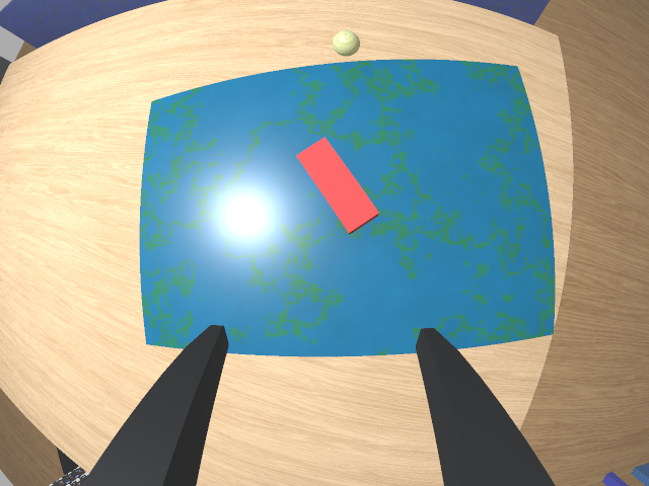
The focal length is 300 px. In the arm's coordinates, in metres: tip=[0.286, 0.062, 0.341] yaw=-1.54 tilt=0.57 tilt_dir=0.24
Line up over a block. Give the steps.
Block: at (338, 185)
Where the gripper would land: (349, 286)
Offset right in the picture ≈ -0.014 m
Offset up in the picture ≈ 0.120 m
Picture right, in the arm's axes = (cos(yaw), sin(yaw)) = (cos(-1.54), sin(-1.54)) = (0.031, -1.000)
Picture up, in the arm's axes = (-sin(yaw), cos(yaw)) = (1.000, 0.031)
Move = offset right * picture right + offset up * picture up = -0.014 * (0.031, -1.000) + 0.120 * (1.000, 0.031) = (0.120, 0.018) m
Target = tip + move = (0.286, 0.062) + (0.120, 0.018) = (0.406, 0.080) m
Distance to move = sqrt(0.120^2 + 0.018^2) = 0.121 m
Already lined up (within 0.02 m)? 0.121 >= 0.02, so no
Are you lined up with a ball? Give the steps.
Ball: at (346, 43)
Where the gripper would land: (349, 286)
Offset right in the picture ≈ -0.002 m
Offset up in the picture ≈ 0.328 m
Picture right, in the arm's axes = (cos(yaw), sin(yaw)) = (cos(-1.54), sin(-1.54)) = (0.031, -1.000)
Picture up, in the arm's axes = (-sin(yaw), cos(yaw)) = (1.000, 0.031)
Move = offset right * picture right + offset up * picture up = -0.002 * (0.031, -1.000) + 0.328 * (1.000, 0.031) = (0.328, 0.012) m
Target = tip + move = (0.286, 0.062) + (0.328, 0.012) = (0.614, 0.074) m
Distance to move = sqrt(0.328^2 + 0.012^2) = 0.328 m
Lined up (within 0.02 m)? 0.328 >= 0.02, so no
